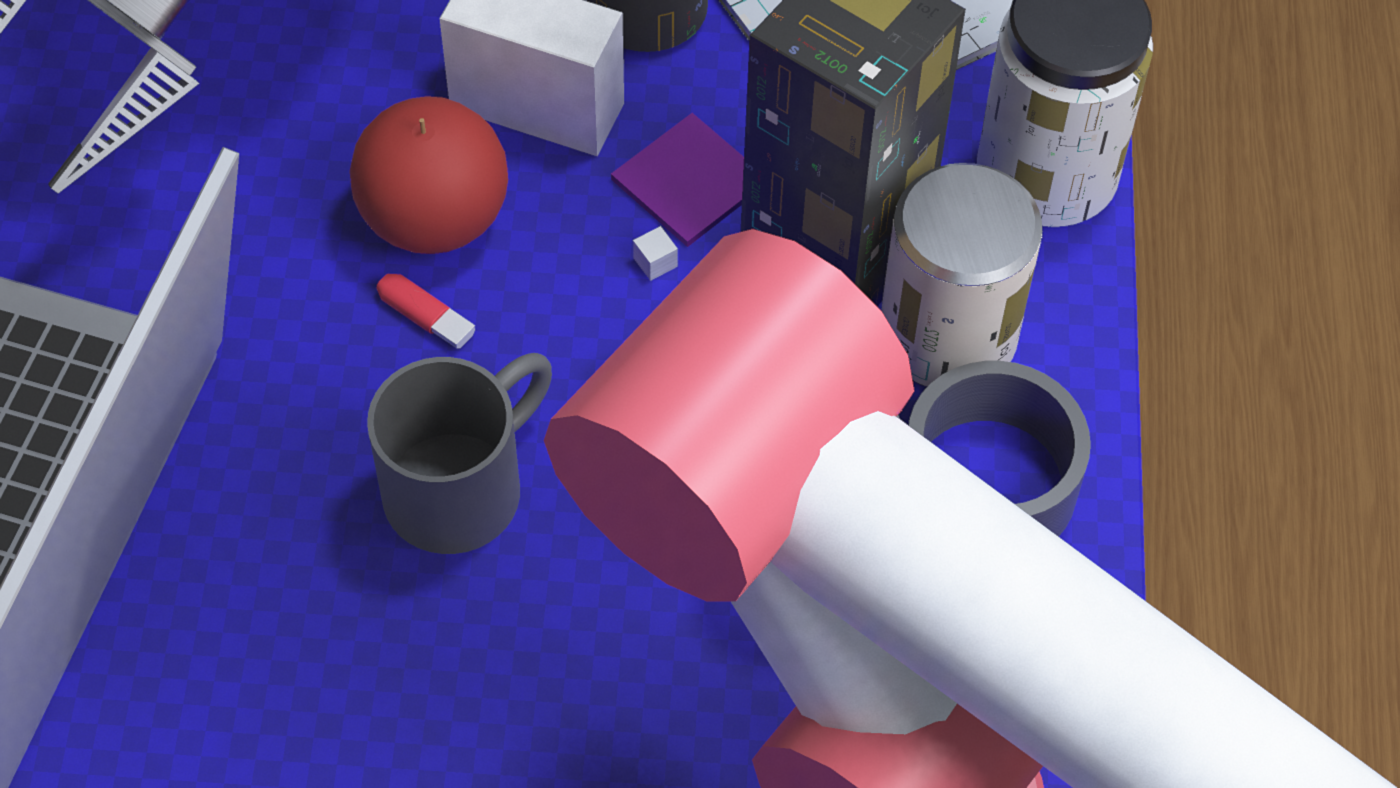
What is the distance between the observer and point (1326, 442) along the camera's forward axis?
2078 millimetres

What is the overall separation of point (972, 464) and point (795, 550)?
344mm

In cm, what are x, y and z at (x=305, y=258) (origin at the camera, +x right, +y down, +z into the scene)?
(-21.4, -7.4, 138.4)

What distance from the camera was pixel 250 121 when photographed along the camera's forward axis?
1430 mm

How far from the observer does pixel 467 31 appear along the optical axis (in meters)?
1.368

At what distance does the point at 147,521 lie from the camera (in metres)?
1.300

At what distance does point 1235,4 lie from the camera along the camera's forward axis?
2312 millimetres

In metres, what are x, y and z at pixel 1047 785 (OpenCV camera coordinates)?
(0.168, 0.189, 1.232)

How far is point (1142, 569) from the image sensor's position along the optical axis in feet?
4.244

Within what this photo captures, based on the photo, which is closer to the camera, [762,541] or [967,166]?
[762,541]

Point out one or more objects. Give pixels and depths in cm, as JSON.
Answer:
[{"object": "plug", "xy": [424, 309], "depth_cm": 135.3}, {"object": "mug", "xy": [448, 439], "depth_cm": 132.2}]

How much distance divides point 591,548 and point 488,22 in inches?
11.51

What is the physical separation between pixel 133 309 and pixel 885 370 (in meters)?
0.525

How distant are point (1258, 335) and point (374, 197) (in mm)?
1021

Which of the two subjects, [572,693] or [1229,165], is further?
[1229,165]

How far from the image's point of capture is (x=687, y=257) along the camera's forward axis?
138.7 centimetres

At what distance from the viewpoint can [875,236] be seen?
1297 millimetres
